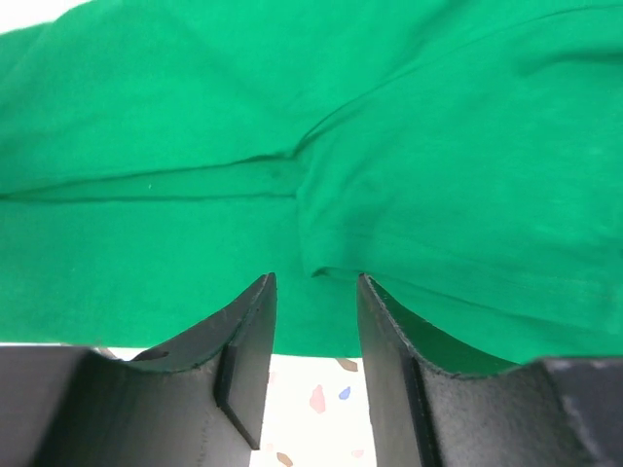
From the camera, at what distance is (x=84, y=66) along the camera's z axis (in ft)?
0.850

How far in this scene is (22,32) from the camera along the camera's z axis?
0.882 feet

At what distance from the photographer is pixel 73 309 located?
0.927 feet

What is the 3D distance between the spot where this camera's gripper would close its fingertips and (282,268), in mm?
92

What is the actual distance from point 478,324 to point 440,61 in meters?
0.146

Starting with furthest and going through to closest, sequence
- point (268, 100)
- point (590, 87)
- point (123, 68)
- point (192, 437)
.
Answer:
point (123, 68)
point (268, 100)
point (590, 87)
point (192, 437)

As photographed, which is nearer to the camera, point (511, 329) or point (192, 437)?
point (192, 437)

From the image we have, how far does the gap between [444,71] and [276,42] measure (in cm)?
9.8

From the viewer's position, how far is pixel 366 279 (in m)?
0.140

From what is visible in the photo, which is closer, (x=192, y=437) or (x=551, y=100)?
(x=192, y=437)

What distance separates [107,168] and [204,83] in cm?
9.4

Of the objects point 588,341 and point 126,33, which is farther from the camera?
point 126,33

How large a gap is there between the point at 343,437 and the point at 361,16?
0.254 metres

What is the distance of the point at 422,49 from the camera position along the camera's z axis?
206 mm

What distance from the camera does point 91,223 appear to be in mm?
270

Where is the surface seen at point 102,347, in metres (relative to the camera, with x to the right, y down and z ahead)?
(-0.160, 0.080, 0.281)

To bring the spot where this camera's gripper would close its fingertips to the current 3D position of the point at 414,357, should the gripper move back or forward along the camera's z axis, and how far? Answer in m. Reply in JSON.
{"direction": "back", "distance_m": 0.077}

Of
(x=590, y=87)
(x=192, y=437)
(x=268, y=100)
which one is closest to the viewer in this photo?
(x=192, y=437)

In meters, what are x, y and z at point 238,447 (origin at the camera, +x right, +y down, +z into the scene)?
(-0.018, 0.045, 0.082)

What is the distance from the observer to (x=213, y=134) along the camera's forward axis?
9.50 inches

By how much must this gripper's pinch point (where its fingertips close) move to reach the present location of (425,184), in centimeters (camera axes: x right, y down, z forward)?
(6.1, -4.9, 6.4)

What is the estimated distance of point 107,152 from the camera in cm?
26.3

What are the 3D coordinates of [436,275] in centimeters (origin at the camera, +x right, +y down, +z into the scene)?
(6.6, 2.0, 21.6)

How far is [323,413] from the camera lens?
0.246 metres

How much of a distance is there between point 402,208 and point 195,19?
172 mm

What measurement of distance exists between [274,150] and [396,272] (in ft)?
0.340

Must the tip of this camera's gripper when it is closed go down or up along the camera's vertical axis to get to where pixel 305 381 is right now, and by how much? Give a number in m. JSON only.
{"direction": "down", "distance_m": 0.074}
